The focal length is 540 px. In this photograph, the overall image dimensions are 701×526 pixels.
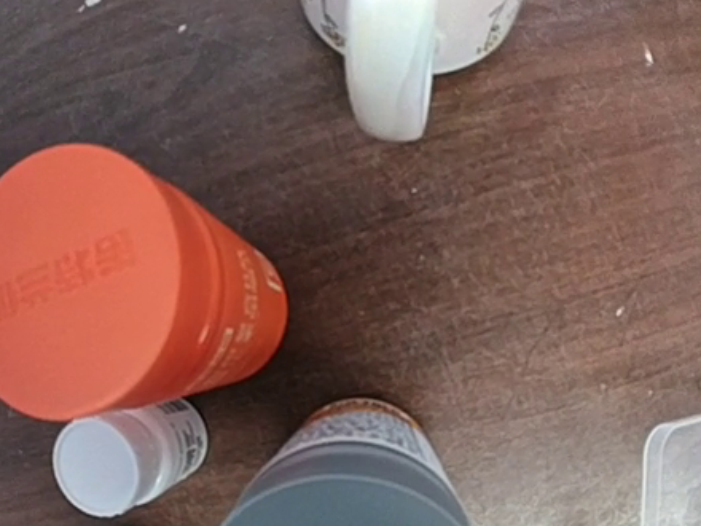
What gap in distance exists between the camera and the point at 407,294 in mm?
190

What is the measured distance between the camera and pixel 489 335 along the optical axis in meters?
0.186

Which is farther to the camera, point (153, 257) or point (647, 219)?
point (647, 219)

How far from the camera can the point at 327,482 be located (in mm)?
78

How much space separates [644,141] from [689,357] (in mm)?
88

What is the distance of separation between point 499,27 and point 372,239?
0.091 meters

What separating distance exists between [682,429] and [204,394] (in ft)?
0.613

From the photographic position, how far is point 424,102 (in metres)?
0.131

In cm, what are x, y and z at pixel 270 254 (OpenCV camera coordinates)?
(-2.9, -0.3, 19.4)

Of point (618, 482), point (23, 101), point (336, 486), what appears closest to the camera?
point (336, 486)

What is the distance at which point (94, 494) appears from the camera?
0.128 m

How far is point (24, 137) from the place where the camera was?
0.682 feet

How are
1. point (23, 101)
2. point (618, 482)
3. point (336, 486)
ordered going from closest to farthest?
point (336, 486) < point (618, 482) < point (23, 101)

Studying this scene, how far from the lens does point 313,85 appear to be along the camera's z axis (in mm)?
203

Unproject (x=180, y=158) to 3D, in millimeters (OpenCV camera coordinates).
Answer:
(-66, -42, 202)

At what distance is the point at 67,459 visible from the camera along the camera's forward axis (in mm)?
129

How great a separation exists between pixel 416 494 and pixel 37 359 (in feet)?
0.230

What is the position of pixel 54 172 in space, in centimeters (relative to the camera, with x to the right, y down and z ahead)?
(-5.5, -1.8, 8.9)

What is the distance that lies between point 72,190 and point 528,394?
16.0 cm

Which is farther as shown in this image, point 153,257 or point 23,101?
point 23,101

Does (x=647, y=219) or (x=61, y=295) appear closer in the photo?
(x=61, y=295)

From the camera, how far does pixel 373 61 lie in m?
0.109

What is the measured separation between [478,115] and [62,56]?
185mm
